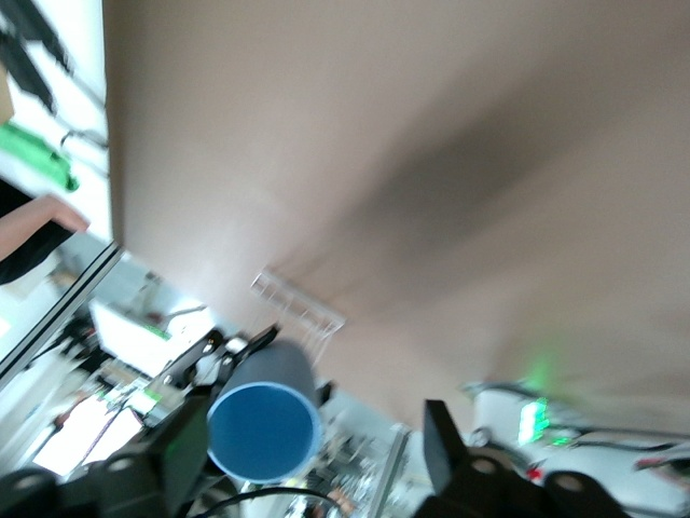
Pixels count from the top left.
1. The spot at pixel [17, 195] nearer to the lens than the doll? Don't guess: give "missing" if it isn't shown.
missing
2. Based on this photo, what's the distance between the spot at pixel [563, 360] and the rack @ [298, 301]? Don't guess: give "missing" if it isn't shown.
0.562 m
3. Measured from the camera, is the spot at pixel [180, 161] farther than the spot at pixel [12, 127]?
No
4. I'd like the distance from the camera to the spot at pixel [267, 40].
0.464 m
